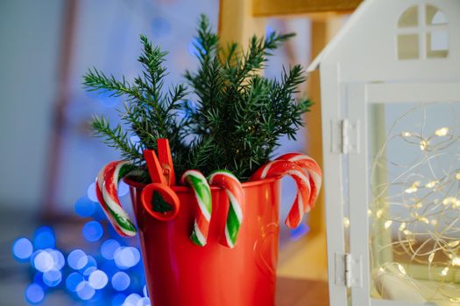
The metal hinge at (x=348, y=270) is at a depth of 21.9 inches.
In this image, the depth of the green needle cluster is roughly 22.9 inches.
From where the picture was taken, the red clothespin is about 21.2 inches away.
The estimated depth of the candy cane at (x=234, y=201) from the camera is 21.2 inches.
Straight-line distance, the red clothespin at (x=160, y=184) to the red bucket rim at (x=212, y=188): 1.4 inches.
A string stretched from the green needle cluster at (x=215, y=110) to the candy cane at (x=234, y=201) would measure 3.1 inches.
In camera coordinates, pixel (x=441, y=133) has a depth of 21.3 inches.
